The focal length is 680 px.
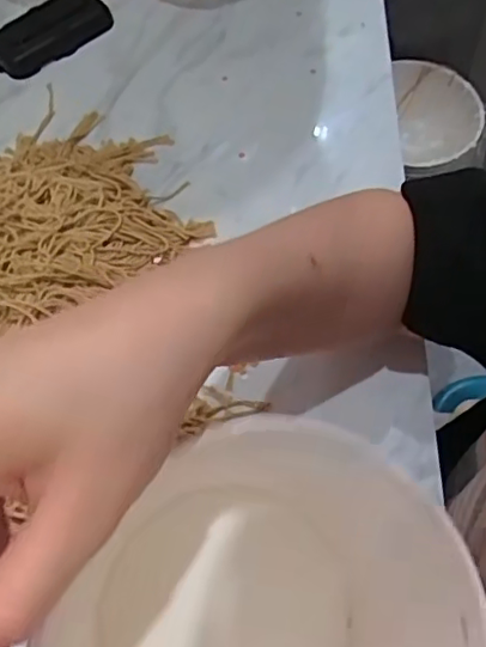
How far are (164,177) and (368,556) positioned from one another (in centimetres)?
31.1

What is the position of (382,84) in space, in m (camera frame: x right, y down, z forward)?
(0.116, -0.199, 0.548)

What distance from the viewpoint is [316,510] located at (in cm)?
38.5

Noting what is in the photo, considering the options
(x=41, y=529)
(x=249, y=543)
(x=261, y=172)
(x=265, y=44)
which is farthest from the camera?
(x=265, y=44)

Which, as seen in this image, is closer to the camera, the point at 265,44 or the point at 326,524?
the point at 326,524

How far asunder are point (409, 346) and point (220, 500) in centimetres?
15.5

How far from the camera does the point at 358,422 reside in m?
0.429

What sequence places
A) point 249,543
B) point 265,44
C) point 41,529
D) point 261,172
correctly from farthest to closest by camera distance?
1. point 265,44
2. point 261,172
3. point 249,543
4. point 41,529

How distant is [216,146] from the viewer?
52.9 centimetres

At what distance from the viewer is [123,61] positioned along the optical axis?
0.584m

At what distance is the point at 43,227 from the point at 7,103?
0.185 meters

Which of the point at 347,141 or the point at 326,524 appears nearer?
the point at 326,524

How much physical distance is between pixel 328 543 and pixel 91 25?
46.5cm

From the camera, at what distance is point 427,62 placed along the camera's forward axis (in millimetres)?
775

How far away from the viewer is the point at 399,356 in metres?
0.437

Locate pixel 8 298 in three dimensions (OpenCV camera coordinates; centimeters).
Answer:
(-13.7, -1.5, 40.9)

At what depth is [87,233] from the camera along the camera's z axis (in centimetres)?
45.4

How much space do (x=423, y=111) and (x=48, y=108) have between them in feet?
1.469

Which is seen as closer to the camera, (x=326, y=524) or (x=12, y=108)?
(x=326, y=524)

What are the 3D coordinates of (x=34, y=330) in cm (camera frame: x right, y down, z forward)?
(-6.6, 0.2, 22.1)

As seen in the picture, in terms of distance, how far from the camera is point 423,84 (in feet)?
2.569

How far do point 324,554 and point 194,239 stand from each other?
235mm

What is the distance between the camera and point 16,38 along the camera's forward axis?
0.570 metres
